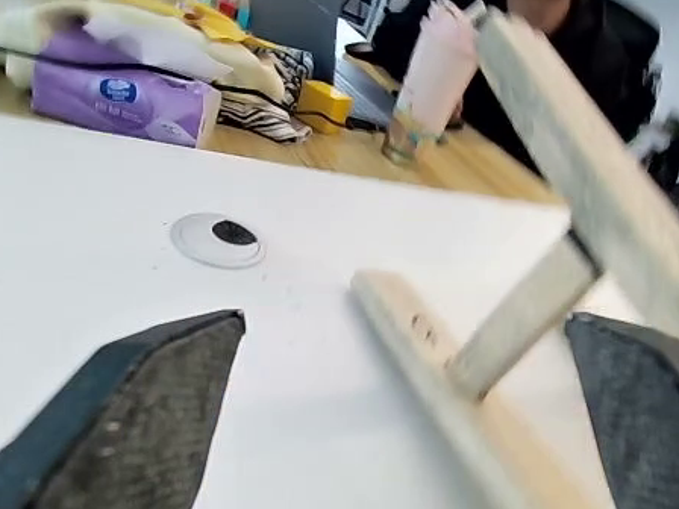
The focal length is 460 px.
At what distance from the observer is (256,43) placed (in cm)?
50.6

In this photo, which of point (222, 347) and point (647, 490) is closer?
point (647, 490)

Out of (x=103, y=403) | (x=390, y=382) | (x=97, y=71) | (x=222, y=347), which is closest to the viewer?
(x=103, y=403)

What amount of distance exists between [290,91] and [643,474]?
0.555 metres

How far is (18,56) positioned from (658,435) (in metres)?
0.470

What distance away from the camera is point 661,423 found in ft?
0.197

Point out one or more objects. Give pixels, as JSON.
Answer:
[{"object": "crossbar", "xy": [522, 314]}]

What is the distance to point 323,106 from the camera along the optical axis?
0.573 m

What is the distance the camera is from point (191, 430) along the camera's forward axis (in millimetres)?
79

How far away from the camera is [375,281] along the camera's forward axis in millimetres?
298

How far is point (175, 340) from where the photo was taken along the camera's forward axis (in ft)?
0.248

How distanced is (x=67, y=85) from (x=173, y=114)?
2.93 inches

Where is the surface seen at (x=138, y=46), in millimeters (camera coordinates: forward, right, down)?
(404, -160, -168)

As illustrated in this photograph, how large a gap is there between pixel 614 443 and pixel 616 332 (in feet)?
0.063

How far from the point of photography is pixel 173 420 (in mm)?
73

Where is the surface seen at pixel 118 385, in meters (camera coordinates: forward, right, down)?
(0.064, -0.029, 0.017)

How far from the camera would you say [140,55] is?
0.404 metres

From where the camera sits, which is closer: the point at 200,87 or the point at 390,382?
the point at 390,382
